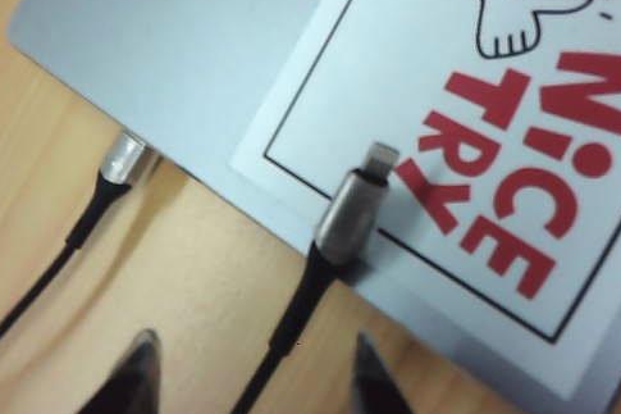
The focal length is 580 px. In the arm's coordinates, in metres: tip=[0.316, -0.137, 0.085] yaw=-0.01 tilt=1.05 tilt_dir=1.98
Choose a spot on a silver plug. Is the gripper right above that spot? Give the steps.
Silver plug: pixel (343, 230)
Where the gripper would land: (399, 368)
Error right in the picture ≈ 0.005 m (measured parallel to the ground, though from here the point appears left of the landing spot)
Error up in the picture ≈ 0.025 m
Picture right, in the arm's axes = (cos(yaw), sin(yaw)) = (cos(-0.01), sin(-0.01)) = (1.000, -0.010)
Picture up, in the arm's axes = (-sin(yaw), cos(yaw)) = (0.010, 1.000)
Move = error right * picture right + error up * picture up = 0.005 * (1.000, -0.010) + 0.025 * (0.010, 1.000) = (0.005, 0.025) m
Target = tip + move = (0.316, -0.137) + (0.005, 0.025) = (0.321, -0.112) m
Length of the move = sqrt(0.005^2 + 0.025^2) = 0.025 m
Lined up (within 0.02 m)? 0.025 >= 0.02, so no
